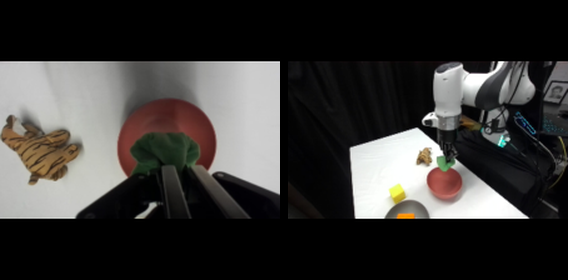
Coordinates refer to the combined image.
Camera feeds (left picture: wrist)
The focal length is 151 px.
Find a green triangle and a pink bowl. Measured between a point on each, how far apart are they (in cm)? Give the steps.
Green triangle: pixel (164, 151), depth ≈ 14.0 cm
Pink bowl: pixel (202, 133), depth ≈ 28.7 cm
Offset across the image ≈ 9.8 cm
Depth offset = 28.7 − 14.0 = 14.7 cm
Total distance = √(offset across the image² + depth offset²) = √(9.8² + 14.7²) = 17.7 cm
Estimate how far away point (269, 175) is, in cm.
34.3
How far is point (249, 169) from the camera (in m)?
0.340
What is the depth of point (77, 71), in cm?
29.0
